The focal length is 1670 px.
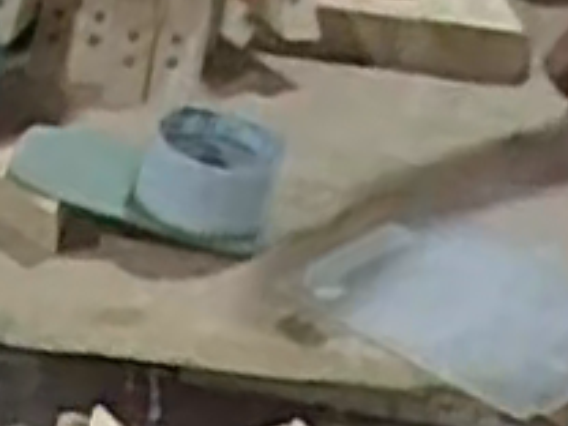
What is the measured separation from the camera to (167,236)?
1.035 metres

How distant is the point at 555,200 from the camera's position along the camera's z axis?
3.650ft

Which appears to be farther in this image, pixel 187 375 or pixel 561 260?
pixel 561 260

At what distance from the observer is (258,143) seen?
107.9 centimetres

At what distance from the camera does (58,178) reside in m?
1.060

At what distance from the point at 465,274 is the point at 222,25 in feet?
1.441

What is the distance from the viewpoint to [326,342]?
3.092 ft

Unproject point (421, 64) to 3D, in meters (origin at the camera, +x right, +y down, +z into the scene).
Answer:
(0.111, -0.120, 1.353)

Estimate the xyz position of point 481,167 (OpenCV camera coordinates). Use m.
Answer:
(0.130, -0.030, 1.102)

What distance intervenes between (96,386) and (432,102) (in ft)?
1.532

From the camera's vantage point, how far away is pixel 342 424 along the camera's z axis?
96.2 centimetres

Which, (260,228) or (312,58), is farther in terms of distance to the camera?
(312,58)

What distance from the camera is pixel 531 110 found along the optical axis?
1304 millimetres

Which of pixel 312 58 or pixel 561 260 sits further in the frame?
pixel 312 58

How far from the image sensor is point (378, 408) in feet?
3.124

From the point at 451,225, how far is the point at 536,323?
0.143 metres

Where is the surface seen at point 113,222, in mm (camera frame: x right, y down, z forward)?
(-107, 6, 1041)

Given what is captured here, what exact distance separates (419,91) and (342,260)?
37.7 cm

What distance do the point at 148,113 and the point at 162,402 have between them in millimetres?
331

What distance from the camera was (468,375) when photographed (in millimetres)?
926

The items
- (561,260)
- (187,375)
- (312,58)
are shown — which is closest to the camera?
(187,375)

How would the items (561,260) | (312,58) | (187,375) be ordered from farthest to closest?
1. (312,58)
2. (561,260)
3. (187,375)

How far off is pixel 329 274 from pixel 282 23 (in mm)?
385
